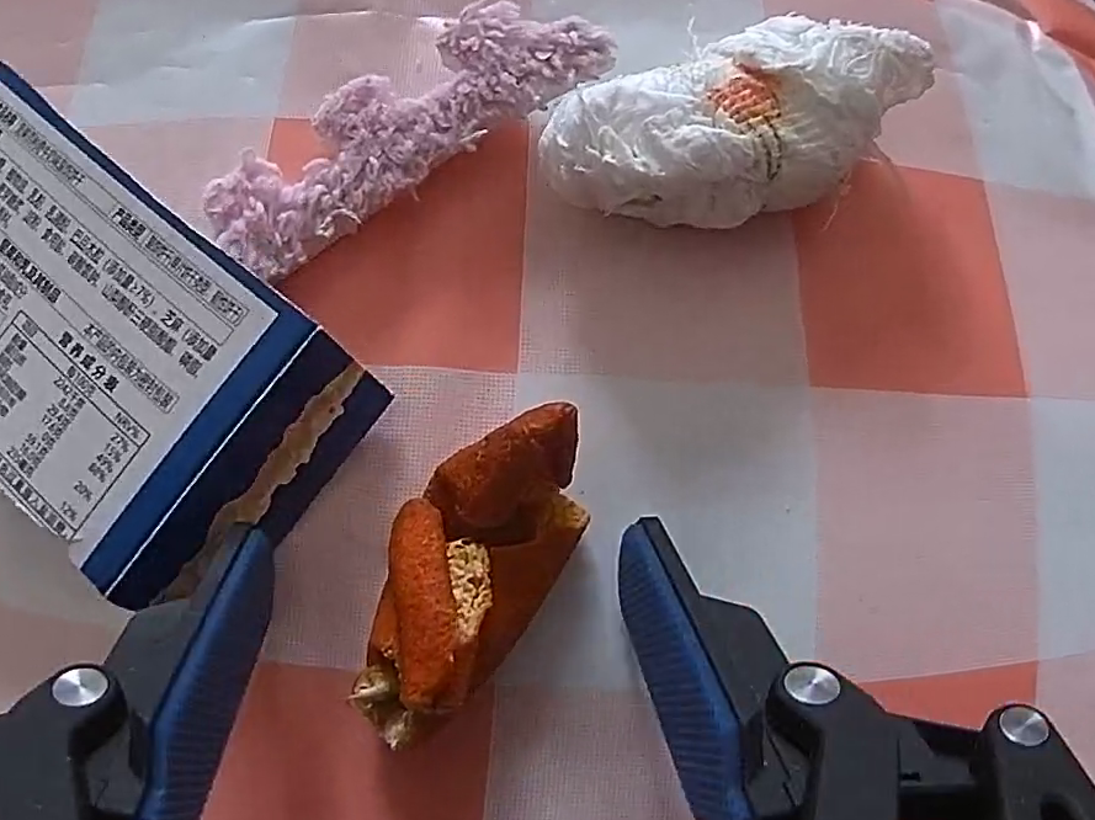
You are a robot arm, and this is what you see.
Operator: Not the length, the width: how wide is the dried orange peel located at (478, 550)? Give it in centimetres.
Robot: It's about 2.7 centimetres across.
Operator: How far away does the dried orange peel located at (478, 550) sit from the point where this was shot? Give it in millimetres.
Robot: It's 112 millimetres away.
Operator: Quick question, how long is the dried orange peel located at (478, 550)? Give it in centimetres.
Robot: About 5.8 centimetres, I think.
